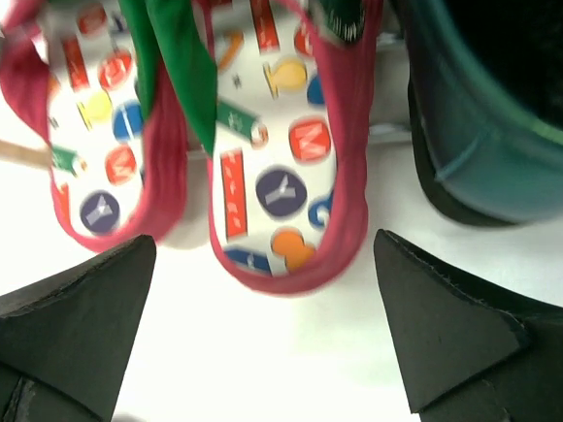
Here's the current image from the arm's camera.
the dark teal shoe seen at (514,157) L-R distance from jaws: 8.0 cm to the right
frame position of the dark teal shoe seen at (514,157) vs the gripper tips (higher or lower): higher
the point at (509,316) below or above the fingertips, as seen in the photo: below
